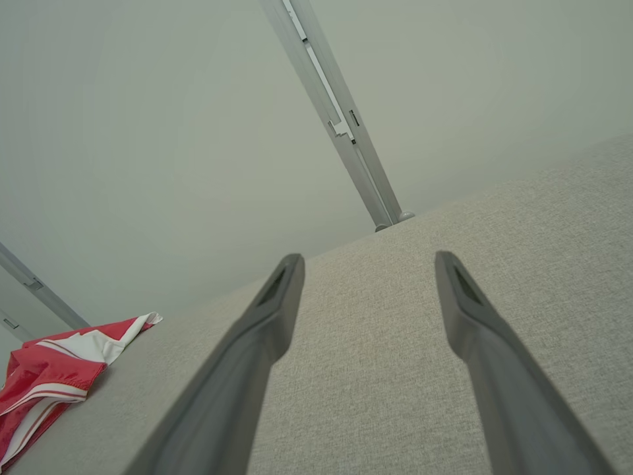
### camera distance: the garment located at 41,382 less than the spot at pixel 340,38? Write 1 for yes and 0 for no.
1

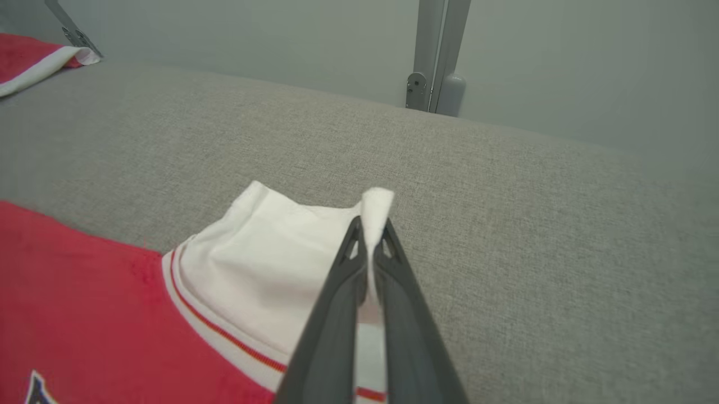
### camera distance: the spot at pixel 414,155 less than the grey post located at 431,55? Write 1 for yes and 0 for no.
1

